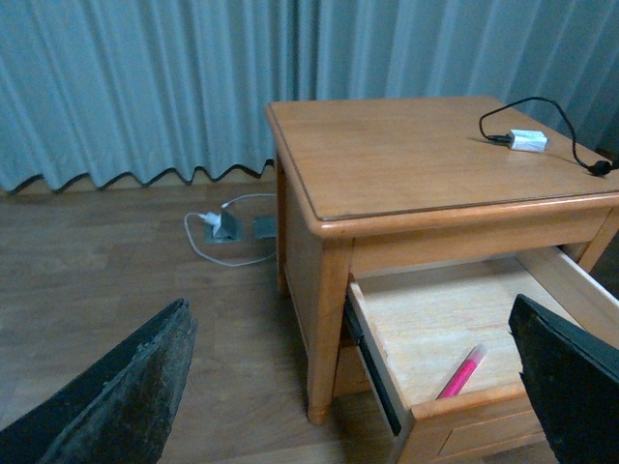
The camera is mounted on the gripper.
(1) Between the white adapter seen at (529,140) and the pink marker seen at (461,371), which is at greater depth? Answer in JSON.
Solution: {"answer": "white adapter"}
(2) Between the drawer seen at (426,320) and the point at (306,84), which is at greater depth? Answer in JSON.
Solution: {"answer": "point at (306,84)"}
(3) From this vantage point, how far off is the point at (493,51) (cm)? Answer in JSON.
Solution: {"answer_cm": 136}
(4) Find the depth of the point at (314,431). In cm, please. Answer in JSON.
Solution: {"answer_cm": 76}
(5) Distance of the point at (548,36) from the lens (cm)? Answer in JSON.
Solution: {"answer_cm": 134}
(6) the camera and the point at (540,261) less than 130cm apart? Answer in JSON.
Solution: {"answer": true}
